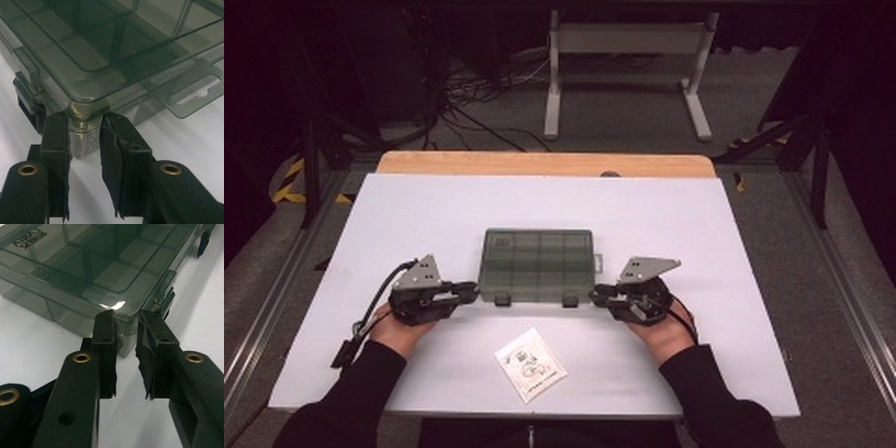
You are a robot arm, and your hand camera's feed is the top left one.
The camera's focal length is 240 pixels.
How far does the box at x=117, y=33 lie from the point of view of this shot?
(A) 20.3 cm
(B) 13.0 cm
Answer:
(A)
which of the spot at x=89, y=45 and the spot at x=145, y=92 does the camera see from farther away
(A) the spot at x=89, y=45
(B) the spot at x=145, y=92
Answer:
(A)
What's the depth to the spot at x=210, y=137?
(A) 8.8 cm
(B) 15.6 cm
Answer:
(B)
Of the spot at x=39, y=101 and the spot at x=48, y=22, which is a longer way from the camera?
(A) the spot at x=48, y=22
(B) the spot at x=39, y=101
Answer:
(A)
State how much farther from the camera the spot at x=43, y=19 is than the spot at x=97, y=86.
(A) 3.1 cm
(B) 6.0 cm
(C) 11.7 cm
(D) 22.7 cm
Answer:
(C)
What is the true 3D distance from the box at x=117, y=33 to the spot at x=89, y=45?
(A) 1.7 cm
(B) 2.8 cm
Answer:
(B)
